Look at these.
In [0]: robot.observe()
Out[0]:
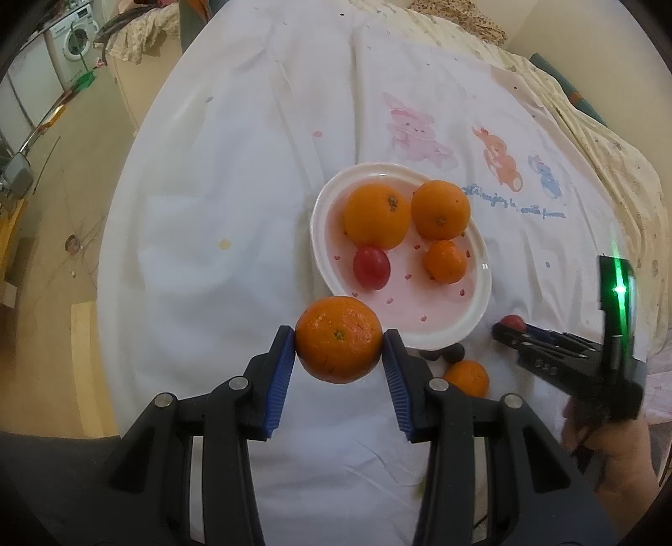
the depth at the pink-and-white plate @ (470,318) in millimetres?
About 222 mm.

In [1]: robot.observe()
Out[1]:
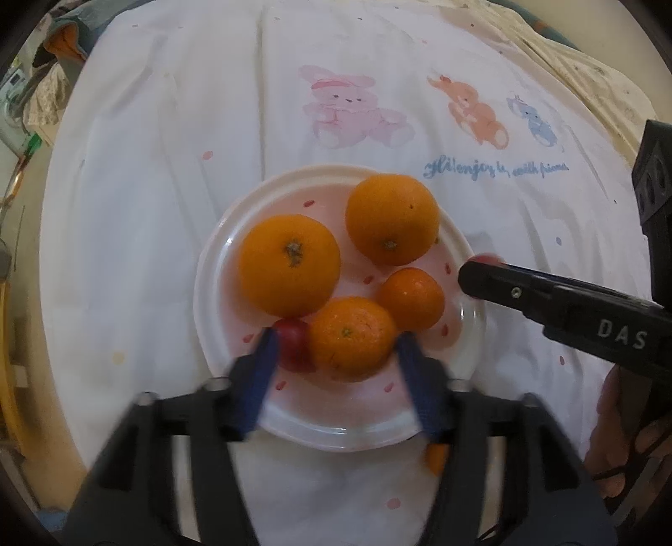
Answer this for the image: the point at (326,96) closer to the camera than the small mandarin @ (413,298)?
no

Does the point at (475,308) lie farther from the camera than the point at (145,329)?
yes

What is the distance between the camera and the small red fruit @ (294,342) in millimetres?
Close to 137 mm.

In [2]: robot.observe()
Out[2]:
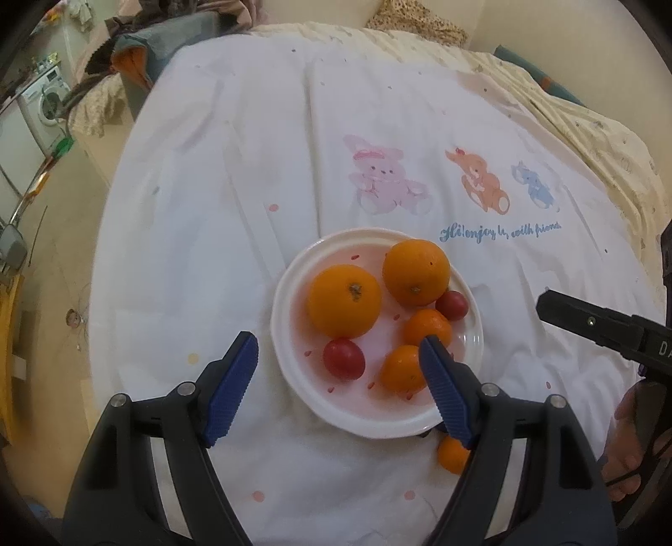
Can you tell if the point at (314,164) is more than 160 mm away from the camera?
yes

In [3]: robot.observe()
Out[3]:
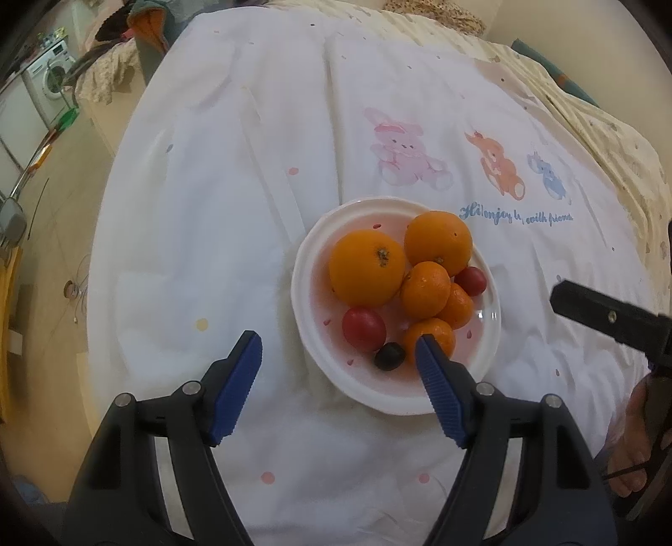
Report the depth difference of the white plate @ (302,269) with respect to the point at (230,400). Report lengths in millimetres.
Around 120 mm, I think.

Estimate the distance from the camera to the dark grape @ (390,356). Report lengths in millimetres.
It's roughly 184 mm from the lens.

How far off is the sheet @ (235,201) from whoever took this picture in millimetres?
Somewhere near 220 mm.

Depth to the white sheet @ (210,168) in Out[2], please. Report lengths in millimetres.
It's about 272 mm away.

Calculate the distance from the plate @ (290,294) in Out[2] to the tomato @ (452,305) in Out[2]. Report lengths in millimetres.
Roughly 148 mm.

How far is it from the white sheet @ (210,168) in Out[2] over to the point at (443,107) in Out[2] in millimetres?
~488 mm

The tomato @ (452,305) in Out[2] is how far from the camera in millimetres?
223 mm or so.

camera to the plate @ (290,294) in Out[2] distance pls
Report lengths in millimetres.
The plate @ (290,294) in Out[2] sits about 215 mm away.

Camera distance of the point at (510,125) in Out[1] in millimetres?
Estimated at 264 mm.

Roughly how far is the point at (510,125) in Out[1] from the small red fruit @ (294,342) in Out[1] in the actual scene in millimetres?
Looks like 387 mm.

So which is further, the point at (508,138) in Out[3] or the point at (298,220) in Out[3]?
The point at (508,138) in Out[3] lies farther out.

